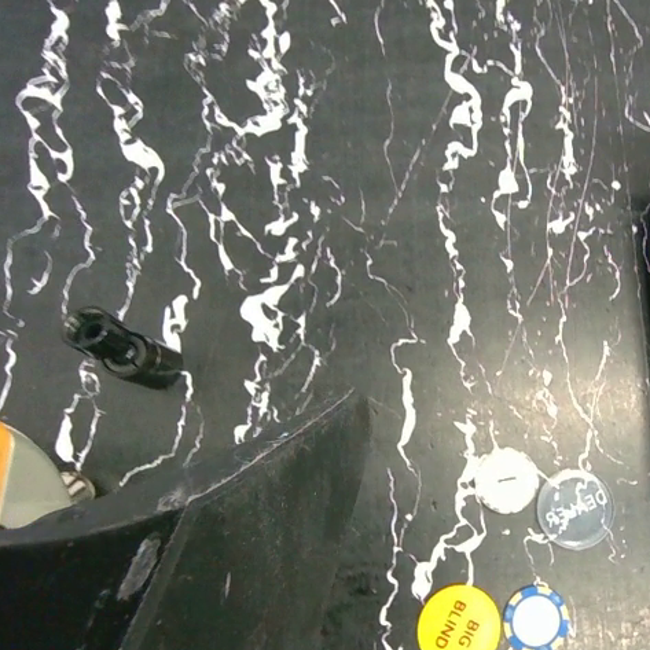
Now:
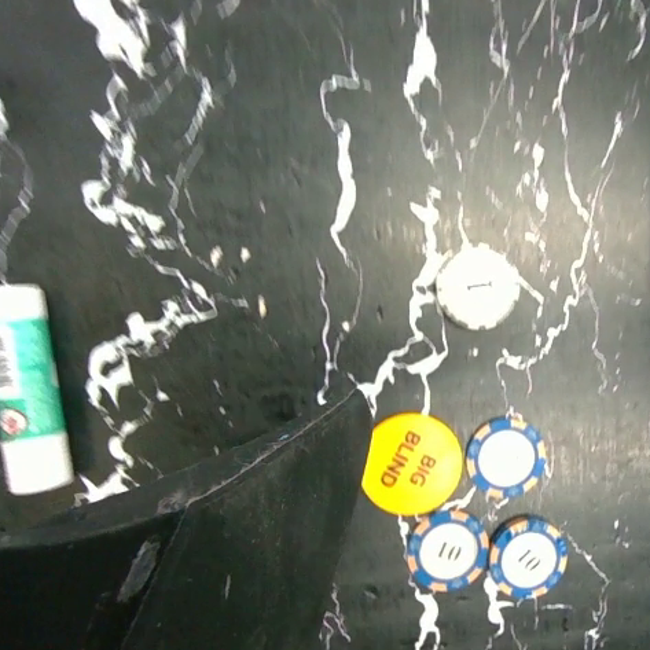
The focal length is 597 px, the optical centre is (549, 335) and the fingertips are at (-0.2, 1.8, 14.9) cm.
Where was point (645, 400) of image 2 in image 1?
[649, 565]
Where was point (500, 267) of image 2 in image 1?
[523, 463]
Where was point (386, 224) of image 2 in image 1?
[437, 438]
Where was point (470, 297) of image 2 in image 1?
[501, 488]
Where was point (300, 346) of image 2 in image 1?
[375, 535]
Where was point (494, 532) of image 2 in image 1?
out of view
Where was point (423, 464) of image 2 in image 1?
[469, 628]
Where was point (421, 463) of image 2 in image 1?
[467, 627]
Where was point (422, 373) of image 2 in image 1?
[466, 551]
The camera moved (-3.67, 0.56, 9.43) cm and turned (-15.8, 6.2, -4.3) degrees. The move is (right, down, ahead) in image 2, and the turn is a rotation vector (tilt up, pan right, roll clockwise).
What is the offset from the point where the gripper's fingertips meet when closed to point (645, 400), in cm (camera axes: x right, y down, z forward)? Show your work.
Same point in image 1: (649, 565)
Lens distortion: small
Corrected for the turn = (649, 565) rotated by (15.8, -6.2, 4.3) degrees = (569, 393)
Parallax in x = 569 - 645 = -76 px
Pixels from centre = 569 - 549 = 20 px
Depth = (focal length * move right - pixels from centre * move ahead) / parallax = (597 * (-3.67) - 20 * 9.43) / (-76) = (-2190.99 - 188.6) / (-76) = -2379.59 / (-76) = 31.3 cm
Right of the camera = (x - centre x) * depth / focal length = (645 - 549) * 31.3 / 597 = 5.0 cm
Down from the camera = (y - centre y) * depth / focal length = (400 - 335) * 31.3 / 597 = 3.4 cm
From the fingertips = (right, down, depth) - fingertips = (5.0, 3.4, 31.3) - (-0.2, 1.8, 14.9) = (5.2, 1.6, 16.4) cm
Would the fingertips close on that exact spot? no
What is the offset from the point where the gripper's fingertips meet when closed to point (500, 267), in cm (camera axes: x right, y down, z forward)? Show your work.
Same point in image 1: (523, 463)
Lens distortion: small
Corrected for the turn = (523, 463) rotated by (15.8, -6.2, 4.3) degrees = (455, 292)
Parallax in x = 455 - 500 = -45 px
Pixels from centre = 455 - 549 = -94 px
Depth = (focal length * move right - pixels from centre * move ahead) / parallax = (597 * (-3.67) - (-94) * 9.43) / (-45) = (-2190.99 - (-886.42)) / (-45) = -1304.57 / (-45) = 29.0 cm
Right of the camera = (x - centre x) * depth / focal length = (500 - 549) * 29.0 / 597 = -2.4 cm
Down from the camera = (y - centre y) * depth / focal length = (267 - 335) * 29.0 / 597 = -3.3 cm
From the fingertips = (right, down, depth) - fingertips = (-2.4, -3.3, 29.0) - (-0.2, 1.8, 14.9) = (-2.2, -5.1, 14.1) cm
Would the fingertips close on that exact spot? no
